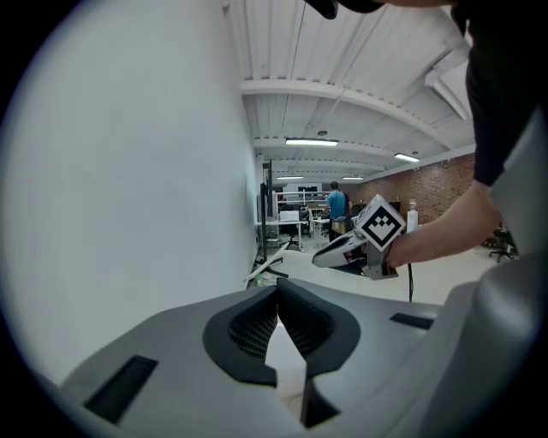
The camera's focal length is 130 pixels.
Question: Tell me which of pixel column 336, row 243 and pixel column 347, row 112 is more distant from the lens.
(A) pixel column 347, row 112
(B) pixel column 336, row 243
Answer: A

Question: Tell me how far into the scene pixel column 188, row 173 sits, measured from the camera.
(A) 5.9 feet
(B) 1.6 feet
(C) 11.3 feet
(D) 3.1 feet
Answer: B

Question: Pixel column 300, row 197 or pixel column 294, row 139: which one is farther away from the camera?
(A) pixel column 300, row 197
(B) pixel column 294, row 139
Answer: A

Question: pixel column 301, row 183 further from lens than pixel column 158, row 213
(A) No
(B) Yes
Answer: B

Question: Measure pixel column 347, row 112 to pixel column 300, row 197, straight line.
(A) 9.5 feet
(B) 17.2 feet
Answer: A

